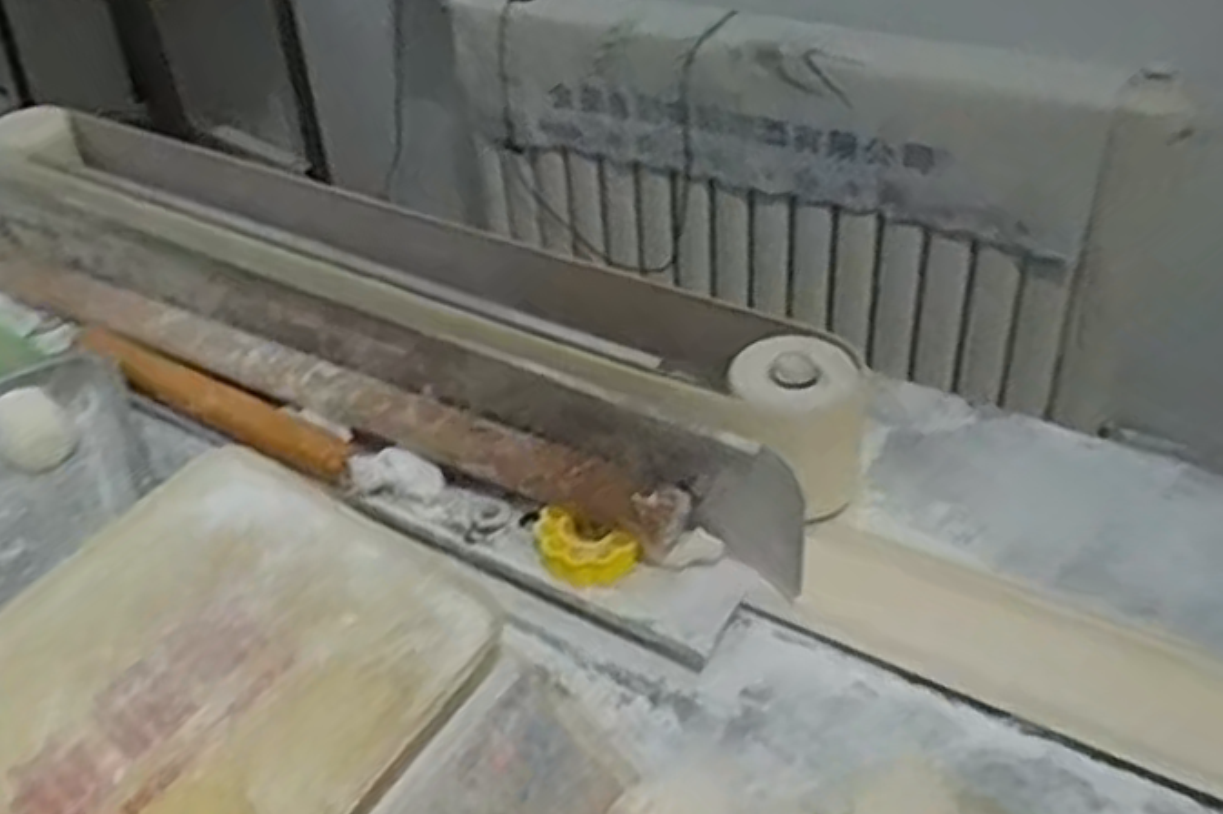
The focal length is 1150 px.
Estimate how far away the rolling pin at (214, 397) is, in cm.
85.5
